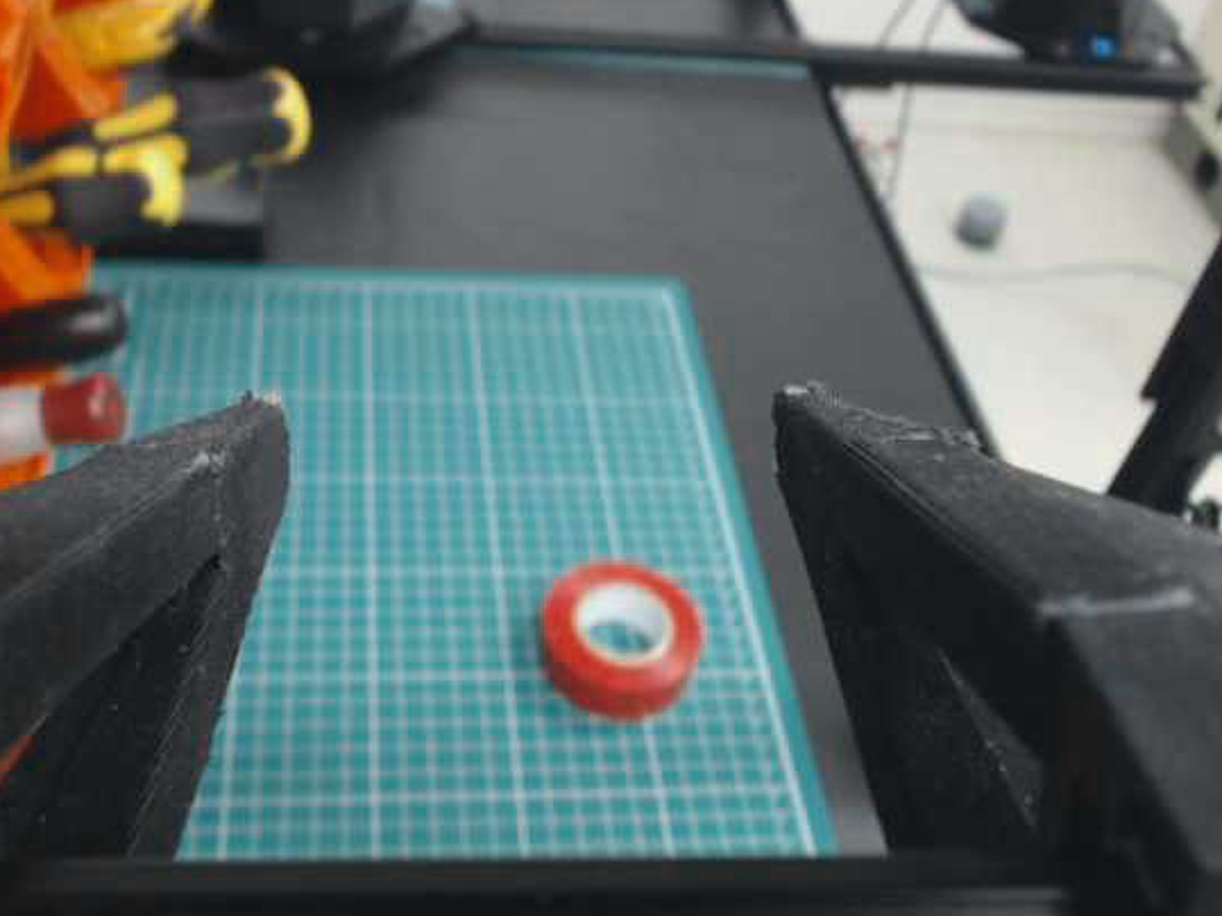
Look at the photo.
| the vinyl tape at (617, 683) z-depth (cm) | 52.3 |
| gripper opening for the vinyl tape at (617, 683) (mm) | 60 |
